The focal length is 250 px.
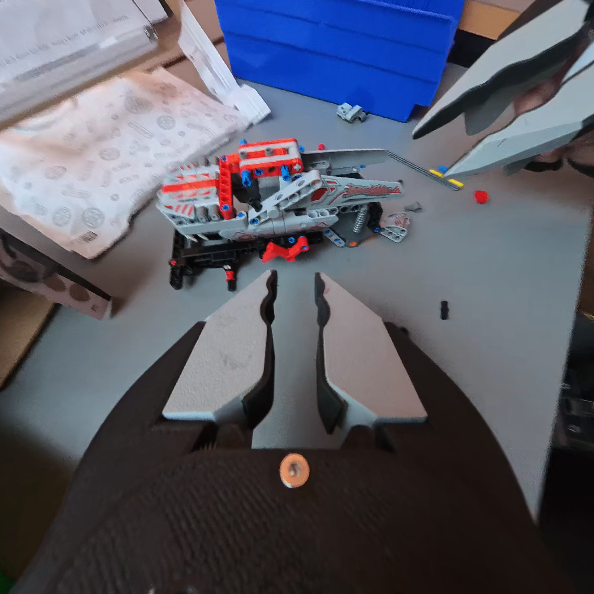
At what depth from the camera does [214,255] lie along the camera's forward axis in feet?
0.65

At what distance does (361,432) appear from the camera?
0.06 metres

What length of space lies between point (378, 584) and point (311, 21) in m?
0.43

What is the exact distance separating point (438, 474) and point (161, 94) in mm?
424

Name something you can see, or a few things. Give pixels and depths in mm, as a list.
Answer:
- table (482,369): 190 mm

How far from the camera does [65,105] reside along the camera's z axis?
279 mm

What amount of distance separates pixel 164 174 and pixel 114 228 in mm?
75

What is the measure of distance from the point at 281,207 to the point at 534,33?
181mm

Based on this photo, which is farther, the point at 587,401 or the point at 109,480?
the point at 587,401

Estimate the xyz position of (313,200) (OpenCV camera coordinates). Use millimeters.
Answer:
(11, -65, 169)

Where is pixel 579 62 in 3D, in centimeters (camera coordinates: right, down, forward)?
(15.9, -13.1, 14.0)

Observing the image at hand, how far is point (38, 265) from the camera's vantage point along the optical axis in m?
0.15

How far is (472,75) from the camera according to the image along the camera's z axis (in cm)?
15.9

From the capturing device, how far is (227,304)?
0.10 metres

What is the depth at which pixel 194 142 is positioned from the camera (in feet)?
0.92

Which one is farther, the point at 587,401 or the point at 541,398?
the point at 587,401

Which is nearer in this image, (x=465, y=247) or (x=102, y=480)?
(x=102, y=480)

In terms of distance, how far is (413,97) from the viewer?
306 millimetres
